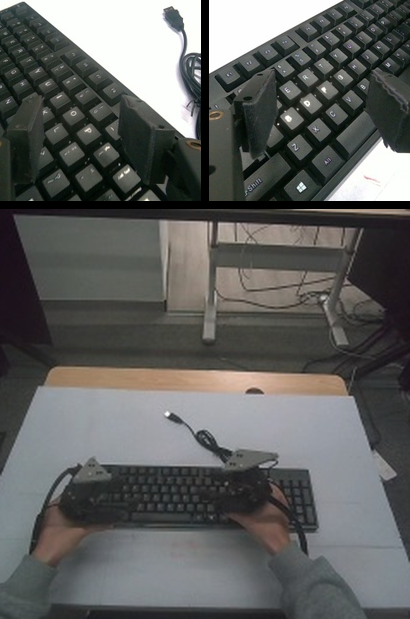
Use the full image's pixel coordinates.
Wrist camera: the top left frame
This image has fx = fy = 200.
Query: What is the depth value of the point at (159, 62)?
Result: ~8.9 inches
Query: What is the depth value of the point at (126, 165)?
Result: ~5.2 inches
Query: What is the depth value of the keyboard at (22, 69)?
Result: ~7.0 inches
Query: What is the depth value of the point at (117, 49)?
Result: ~9.1 inches
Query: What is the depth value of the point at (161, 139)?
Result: ~2.9 inches
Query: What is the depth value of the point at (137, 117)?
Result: ~3.3 inches
